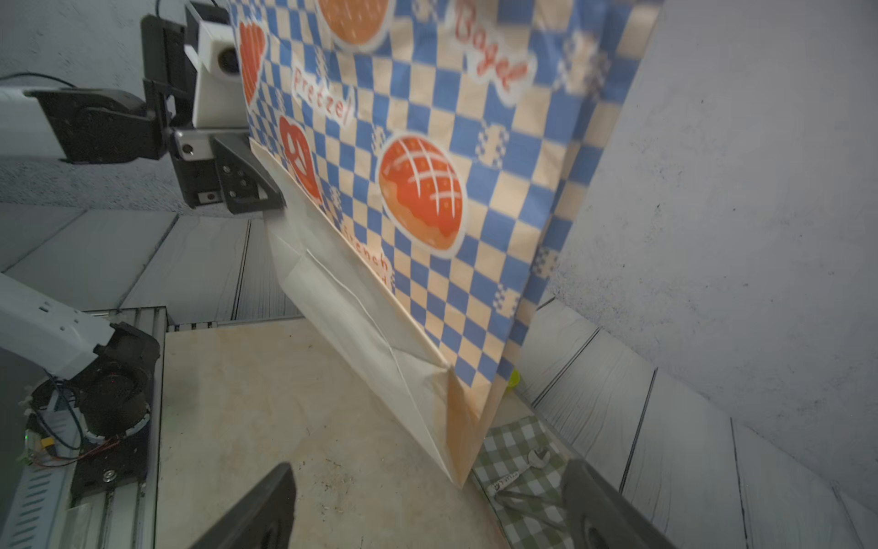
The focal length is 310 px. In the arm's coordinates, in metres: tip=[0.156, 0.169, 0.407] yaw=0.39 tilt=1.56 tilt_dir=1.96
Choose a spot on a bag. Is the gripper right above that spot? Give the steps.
Bag: at (427, 142)
Spot straight below the gripper: below the picture
Offset right in the picture ≈ -0.025 m
Offset up in the picture ≈ 0.068 m
Picture right, in the arm's axes = (cos(yaw), sin(yaw)) = (cos(0.39), sin(0.39)) = (0.925, 0.380)
Picture up, in the arm's axes = (-sin(yaw), cos(yaw)) = (-0.380, 0.925)
Move = offset right × picture right + offset up × picture up = -0.025 × (0.925, 0.380) + 0.068 × (-0.380, 0.925) = (-0.049, 0.053) m
Goal = tip + move = (0.156, 0.169) + (-0.049, 0.053) = (0.107, 0.222) m
Distance to move = √((-0.049)² + 0.053²) = 0.072 m
Lined up (within 0.02 m)? 0.072 ≥ 0.02, so no
